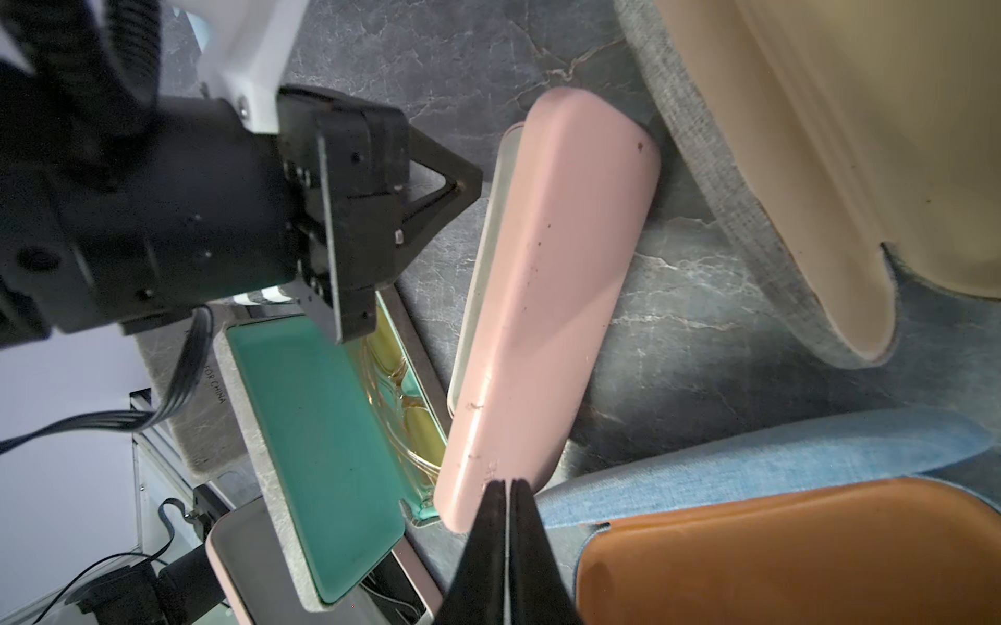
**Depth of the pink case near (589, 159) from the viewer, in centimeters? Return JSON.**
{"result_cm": 12.1}

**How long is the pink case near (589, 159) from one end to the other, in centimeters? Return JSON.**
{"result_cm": 14.2}

